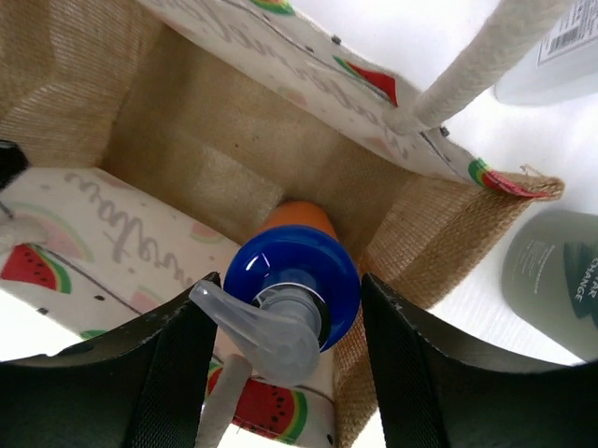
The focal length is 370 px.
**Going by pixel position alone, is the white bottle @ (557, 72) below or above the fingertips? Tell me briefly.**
The white bottle @ (557, 72) appears above the fingertips in the image.

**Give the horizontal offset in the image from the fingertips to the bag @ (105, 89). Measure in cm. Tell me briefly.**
Around 11.2 centimeters to the left.

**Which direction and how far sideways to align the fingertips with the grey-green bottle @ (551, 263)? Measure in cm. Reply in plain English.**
16.3 centimeters to the right to line up with the grey-green bottle @ (551, 263).

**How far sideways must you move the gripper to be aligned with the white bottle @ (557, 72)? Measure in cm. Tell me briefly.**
From here, 14.4 centimeters to the right.

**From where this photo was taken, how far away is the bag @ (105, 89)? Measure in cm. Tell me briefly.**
Estimated at 21.8 centimeters.

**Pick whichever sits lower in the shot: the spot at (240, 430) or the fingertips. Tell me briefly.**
The spot at (240, 430) is lower in the shot.

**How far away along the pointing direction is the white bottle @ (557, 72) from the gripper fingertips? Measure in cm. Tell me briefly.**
Still 10.9 centimeters.

